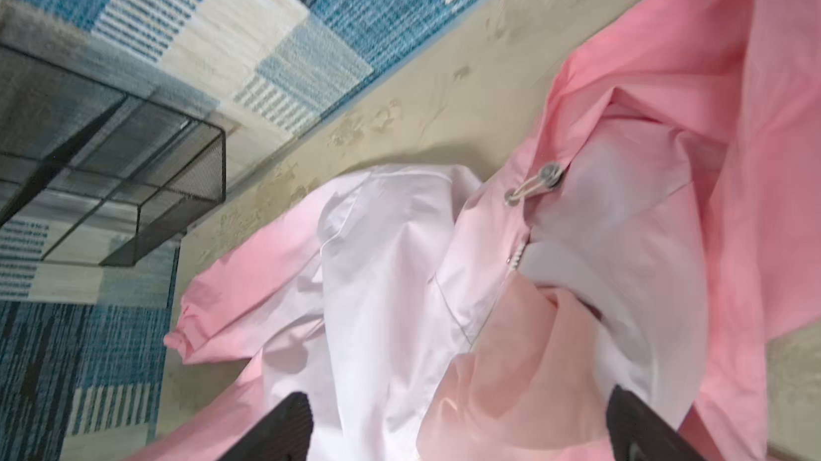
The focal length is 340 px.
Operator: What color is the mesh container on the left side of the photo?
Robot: The mesh container is black.
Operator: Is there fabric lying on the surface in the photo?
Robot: Yes, there is.
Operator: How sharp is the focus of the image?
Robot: The image is somewhat soft, with fine details appearing slightly blurred.
Operator: Find which of the spot seen at 535,183 and the spot seen at 814,84 is closer to the robot's fingertips. Reply in plain English.
Robot: Pretty sure it's the spot seen at 535,183.
